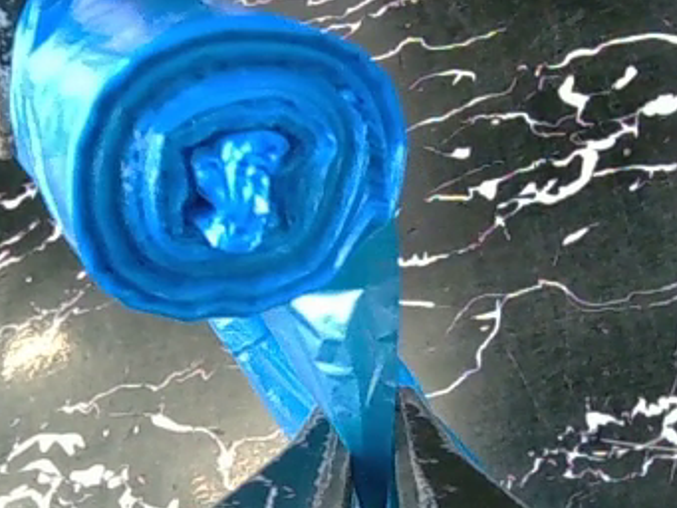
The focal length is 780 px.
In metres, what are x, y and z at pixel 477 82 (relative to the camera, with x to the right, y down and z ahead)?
(0.057, -0.070, 0.321)

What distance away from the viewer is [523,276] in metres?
0.274

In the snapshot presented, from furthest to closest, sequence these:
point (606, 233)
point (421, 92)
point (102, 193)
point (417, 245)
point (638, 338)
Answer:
point (421, 92)
point (417, 245)
point (606, 233)
point (638, 338)
point (102, 193)

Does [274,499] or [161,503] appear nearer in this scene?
[274,499]

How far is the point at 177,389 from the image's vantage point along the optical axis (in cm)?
30.7

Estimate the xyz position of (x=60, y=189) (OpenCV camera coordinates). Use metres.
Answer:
(-0.023, -0.005, 0.068)

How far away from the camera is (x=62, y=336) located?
13.48 inches

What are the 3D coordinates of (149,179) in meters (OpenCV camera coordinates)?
(-0.015, -0.006, 0.065)

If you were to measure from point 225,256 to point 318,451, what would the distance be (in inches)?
1.88

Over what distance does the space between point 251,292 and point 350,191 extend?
0.013 metres

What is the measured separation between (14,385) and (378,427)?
277 mm

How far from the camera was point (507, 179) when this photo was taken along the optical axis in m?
0.295

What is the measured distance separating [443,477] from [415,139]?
0.236m

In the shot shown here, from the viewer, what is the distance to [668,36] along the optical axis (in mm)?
297

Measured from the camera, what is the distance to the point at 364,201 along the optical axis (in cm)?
7.5

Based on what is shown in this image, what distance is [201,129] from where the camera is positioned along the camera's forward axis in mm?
66

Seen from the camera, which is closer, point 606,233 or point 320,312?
point 320,312

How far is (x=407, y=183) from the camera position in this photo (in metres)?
0.311

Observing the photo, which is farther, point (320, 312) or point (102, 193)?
point (320, 312)

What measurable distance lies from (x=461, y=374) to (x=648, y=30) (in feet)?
0.508

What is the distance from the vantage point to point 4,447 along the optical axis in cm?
32.7

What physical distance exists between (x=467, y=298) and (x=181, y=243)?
8.65 inches

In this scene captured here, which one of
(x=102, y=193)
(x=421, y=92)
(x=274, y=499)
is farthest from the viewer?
(x=421, y=92)
